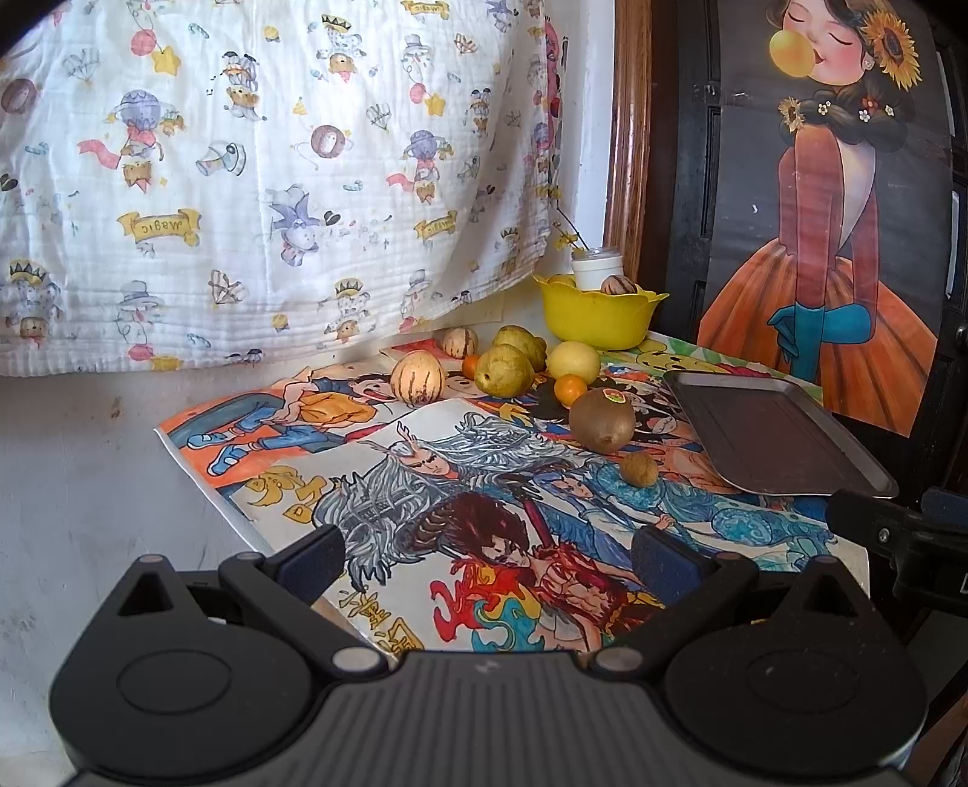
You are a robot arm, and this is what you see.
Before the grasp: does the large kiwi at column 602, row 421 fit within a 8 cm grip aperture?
Yes.

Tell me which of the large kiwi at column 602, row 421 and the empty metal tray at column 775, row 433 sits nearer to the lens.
The large kiwi.

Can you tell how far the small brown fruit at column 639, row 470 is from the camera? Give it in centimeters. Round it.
31 cm.

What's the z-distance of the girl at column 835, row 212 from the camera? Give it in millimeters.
669 mm.

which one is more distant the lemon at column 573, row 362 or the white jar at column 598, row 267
The white jar.

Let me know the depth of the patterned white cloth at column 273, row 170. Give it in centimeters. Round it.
31 cm.

